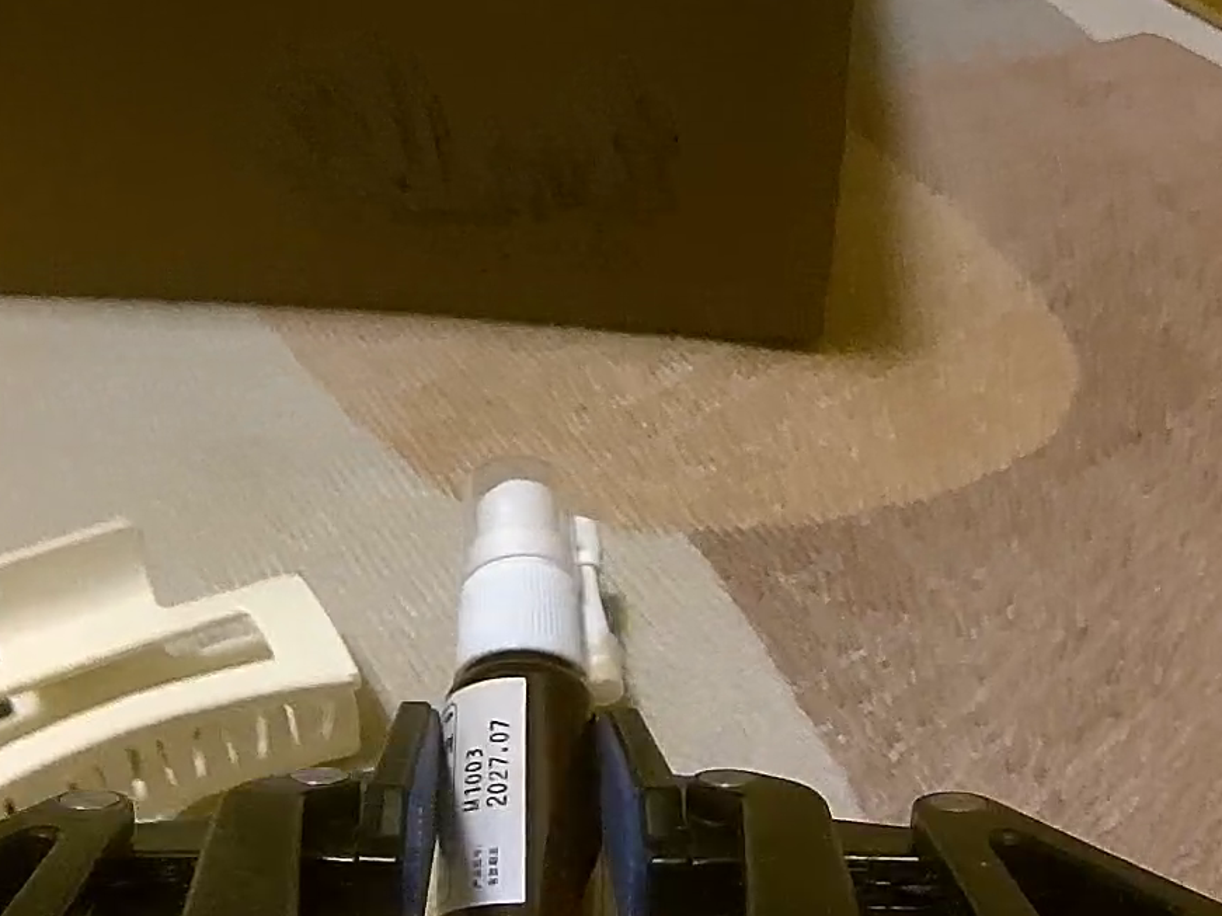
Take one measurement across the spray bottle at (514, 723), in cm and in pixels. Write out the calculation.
True size ≈ 1.9 cm
Endpoints: (442, 723), (591, 723)
Size in the image = 591 - 442 = 149 px
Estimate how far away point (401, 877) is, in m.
0.092
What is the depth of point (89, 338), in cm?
28.0
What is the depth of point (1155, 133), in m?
0.295
